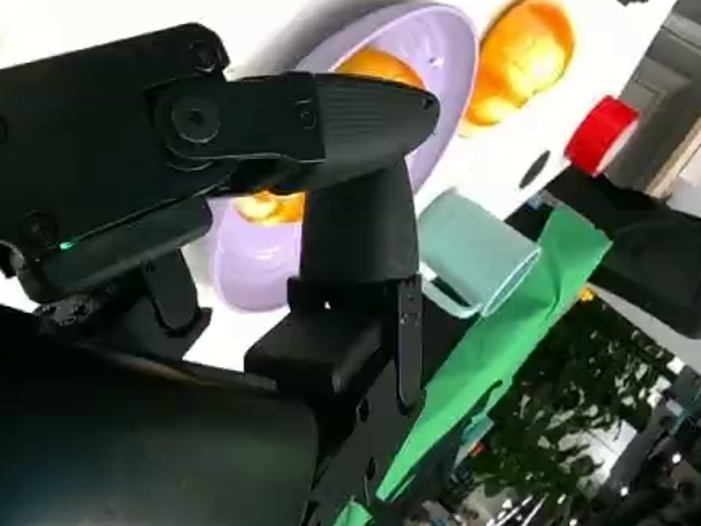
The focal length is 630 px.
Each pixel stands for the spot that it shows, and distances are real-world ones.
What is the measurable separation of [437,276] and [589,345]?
3467mm

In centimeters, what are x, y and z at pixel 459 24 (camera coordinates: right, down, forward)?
(5.6, -12.3, 32.7)

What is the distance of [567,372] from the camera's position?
3.742 meters

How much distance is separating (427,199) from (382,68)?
247 millimetres

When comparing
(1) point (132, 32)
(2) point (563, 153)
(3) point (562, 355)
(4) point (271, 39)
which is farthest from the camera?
(3) point (562, 355)

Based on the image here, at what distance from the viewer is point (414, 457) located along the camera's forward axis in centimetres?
101.1

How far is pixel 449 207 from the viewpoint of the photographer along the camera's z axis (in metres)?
0.551

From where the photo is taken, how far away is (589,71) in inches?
26.09

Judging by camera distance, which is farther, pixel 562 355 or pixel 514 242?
pixel 562 355

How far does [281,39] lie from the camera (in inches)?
10.23

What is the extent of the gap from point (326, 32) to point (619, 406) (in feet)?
13.318

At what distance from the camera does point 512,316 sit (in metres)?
1.117

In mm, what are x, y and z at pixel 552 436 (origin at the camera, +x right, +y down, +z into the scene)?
(1240, 1074, 3893)

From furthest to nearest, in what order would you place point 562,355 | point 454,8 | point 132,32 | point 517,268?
point 562,355, point 517,268, point 454,8, point 132,32

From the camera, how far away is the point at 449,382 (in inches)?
40.18

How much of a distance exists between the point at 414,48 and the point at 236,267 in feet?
0.491

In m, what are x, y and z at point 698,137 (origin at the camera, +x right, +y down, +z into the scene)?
(1.039, -0.378, 1.903)

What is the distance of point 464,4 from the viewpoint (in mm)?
361

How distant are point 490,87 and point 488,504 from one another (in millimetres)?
4073

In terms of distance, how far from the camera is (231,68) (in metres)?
0.248

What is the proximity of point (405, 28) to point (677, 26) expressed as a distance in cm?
222.4

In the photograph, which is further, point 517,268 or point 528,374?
point 528,374

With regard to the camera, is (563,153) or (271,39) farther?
(563,153)
